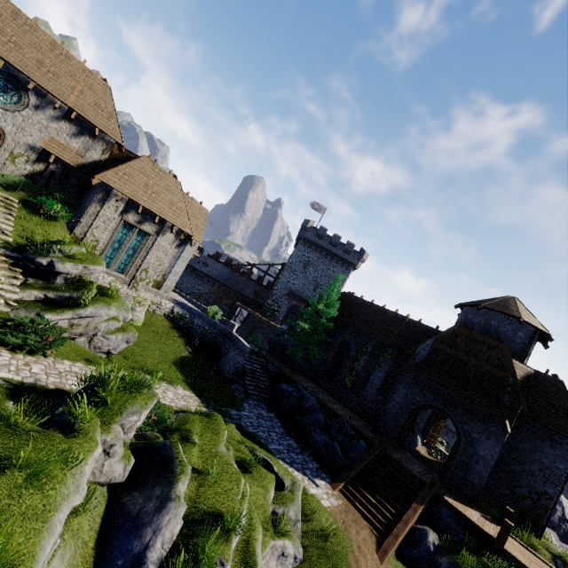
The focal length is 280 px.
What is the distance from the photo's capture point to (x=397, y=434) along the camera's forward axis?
61.2 feet

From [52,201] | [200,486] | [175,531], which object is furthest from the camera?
[52,201]

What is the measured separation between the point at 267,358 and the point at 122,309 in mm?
12345

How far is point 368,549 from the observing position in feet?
37.6

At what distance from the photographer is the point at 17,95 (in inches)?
643

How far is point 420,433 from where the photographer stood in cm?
2708

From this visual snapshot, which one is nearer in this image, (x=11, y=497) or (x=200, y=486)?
(x=11, y=497)

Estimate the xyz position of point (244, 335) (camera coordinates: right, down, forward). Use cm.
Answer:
(-605, 782, 4353)

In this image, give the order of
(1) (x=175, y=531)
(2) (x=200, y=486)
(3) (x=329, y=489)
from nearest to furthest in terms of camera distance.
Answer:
1. (1) (x=175, y=531)
2. (2) (x=200, y=486)
3. (3) (x=329, y=489)

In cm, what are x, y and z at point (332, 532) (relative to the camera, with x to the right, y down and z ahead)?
(180, 927, 1058)

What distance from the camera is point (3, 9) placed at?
1570 centimetres

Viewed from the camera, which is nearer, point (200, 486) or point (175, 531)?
point (175, 531)

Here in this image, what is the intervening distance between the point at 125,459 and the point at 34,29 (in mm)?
24065

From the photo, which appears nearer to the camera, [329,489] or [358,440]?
[329,489]

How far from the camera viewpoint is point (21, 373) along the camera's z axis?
921 cm

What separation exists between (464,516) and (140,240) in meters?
24.5

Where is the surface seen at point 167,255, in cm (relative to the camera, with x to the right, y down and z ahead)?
(-890, -220, 2166)

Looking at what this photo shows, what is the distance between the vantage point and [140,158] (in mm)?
19688

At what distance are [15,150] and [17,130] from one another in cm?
111

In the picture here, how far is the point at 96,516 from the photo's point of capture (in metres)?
6.76

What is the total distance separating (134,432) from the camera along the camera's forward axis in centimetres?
923

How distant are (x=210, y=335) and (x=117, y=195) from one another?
12220 millimetres

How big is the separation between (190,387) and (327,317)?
567 inches
